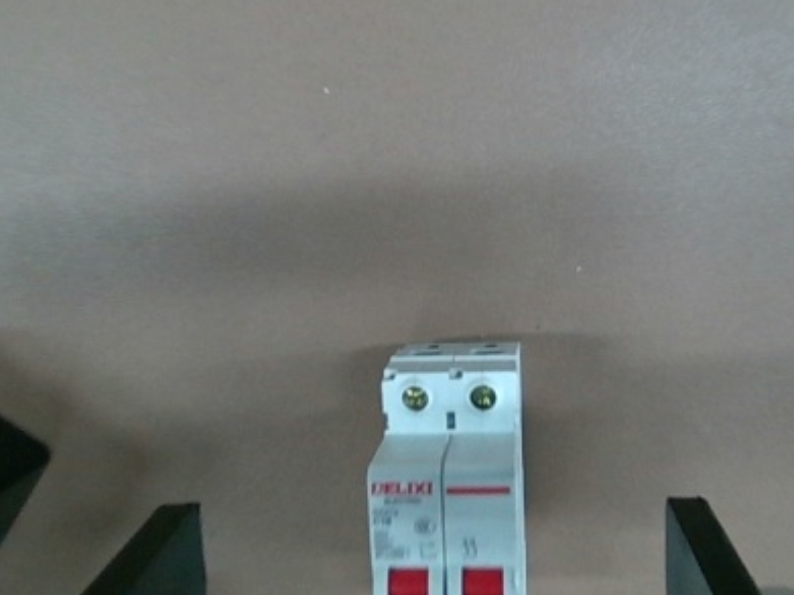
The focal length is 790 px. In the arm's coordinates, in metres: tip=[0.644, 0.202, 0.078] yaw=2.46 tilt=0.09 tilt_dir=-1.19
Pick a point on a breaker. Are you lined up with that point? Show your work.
Breaker: pixel (447, 500)
Where the gripper would land: (447, 473)
Gap right in the image ≈ 0.001 m
Gap up in the image ≈ -0.006 m
Image right, in the arm's axes = (cos(yaw), sin(yaw)) = (cos(2.46), sin(2.46)) = (-0.777, 0.630)
Image up, in the arm's axes = (-sin(yaw), cos(yaw)) = (-0.630, -0.777)
Move = gap right × image right + gap up × image up = 0.001 × (-0.777, 0.630) + (-0.006) × (-0.630, -0.777) = (0.003, 0.005) m
Goal = tip + move = (0.644, 0.202) + (0.003, 0.005) = (0.647, 0.207) m
Length of the move = √(0.003² + 0.005²) = 0.006 m
Lined up (within 0.02 m)? 0.006 < 0.02, so yes
